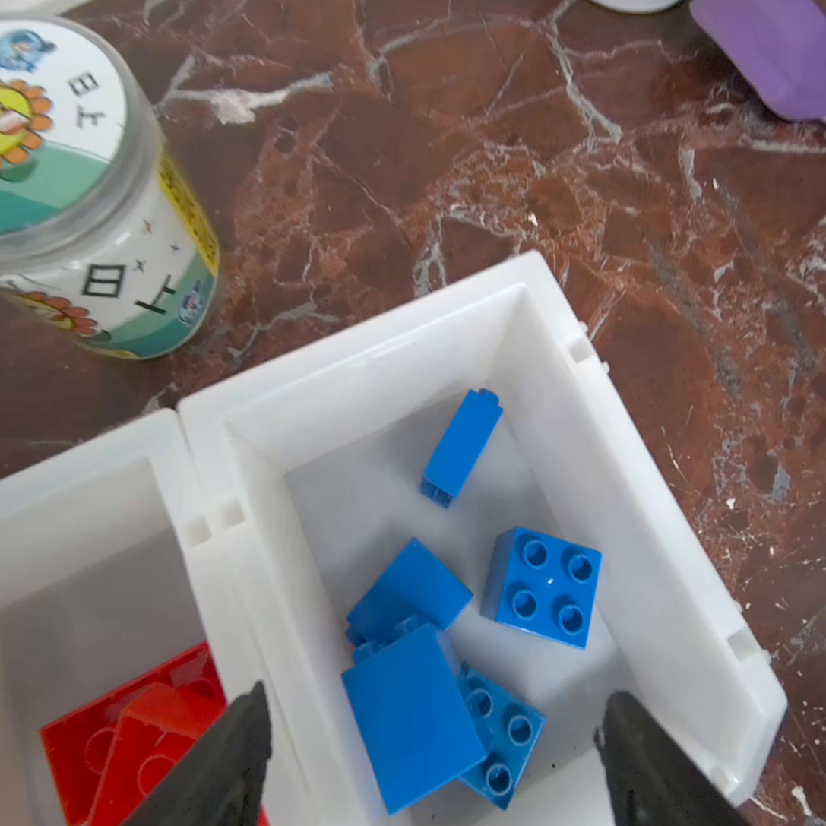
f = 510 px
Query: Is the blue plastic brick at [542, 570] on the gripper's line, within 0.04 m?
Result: No.
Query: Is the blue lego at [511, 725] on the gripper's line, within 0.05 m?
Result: No.
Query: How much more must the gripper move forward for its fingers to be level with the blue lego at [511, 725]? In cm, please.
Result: Around 5.5 cm.
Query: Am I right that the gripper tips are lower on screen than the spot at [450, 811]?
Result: No.
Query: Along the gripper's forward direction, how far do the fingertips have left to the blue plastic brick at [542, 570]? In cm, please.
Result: Around 7.6 cm.
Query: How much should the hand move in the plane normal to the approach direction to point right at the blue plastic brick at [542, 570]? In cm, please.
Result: Right 3.7 cm, down 3.3 cm.
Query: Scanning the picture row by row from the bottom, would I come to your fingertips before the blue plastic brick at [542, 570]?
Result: Yes.
